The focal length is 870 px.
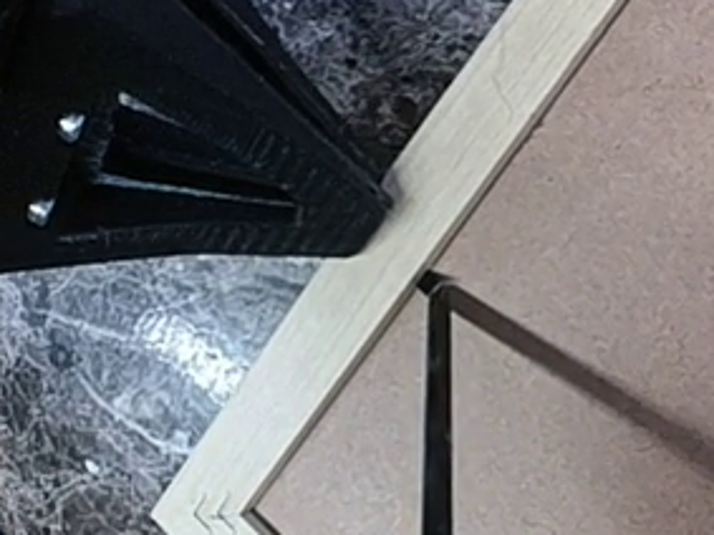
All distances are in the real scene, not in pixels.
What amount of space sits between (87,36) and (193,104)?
0.022 meters

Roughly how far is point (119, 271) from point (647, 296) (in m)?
0.141

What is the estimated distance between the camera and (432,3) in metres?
0.201

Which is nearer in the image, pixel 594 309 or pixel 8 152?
pixel 8 152

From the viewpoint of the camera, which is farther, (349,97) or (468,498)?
(349,97)

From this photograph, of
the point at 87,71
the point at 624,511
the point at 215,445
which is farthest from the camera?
the point at 215,445

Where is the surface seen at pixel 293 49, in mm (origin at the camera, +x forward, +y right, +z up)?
(215, -16, 55)

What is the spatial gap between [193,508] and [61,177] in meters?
0.086

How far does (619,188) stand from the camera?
16.2cm

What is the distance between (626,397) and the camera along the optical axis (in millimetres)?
159

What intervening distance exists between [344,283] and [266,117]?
4.8 cm

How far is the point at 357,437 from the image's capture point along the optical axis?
0.179 meters

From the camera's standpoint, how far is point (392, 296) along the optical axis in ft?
0.579

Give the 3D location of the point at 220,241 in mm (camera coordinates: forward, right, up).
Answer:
(166, -26, 5)

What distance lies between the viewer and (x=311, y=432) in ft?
0.599

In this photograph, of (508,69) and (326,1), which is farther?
(326,1)

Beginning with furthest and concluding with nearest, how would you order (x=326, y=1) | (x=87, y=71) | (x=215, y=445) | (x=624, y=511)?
(x=326, y=1), (x=215, y=445), (x=624, y=511), (x=87, y=71)

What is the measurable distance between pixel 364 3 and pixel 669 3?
0.079m

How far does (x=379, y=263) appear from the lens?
178 millimetres

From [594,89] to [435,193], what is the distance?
0.127ft

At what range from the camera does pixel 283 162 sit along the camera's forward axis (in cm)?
15.2

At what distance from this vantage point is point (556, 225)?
0.167m

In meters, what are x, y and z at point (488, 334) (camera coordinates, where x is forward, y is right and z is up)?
(0.170, 0.026, -0.013)
